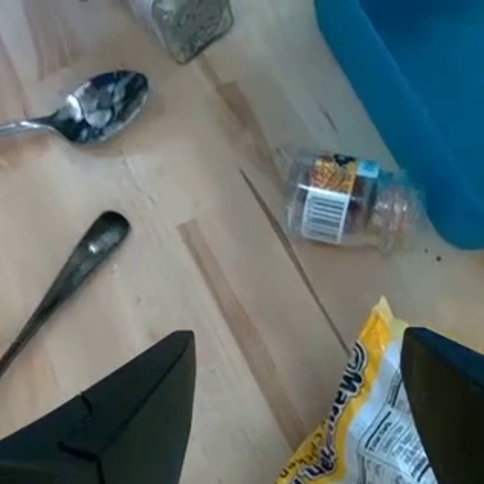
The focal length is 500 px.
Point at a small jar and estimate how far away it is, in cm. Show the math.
Location: (348, 199)
Endpoints: (285, 193), (419, 206)
Apparent size = √((419 - 285)² + (206 - 193)²) = 135 px
Real size ≈ 5.9 cm
Distance = focal length · real size / apparent size = 500 · 5.9 / 135 = 21.9 cm
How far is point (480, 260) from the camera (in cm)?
24.0
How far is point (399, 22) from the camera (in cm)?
28.0
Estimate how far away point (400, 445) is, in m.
0.177
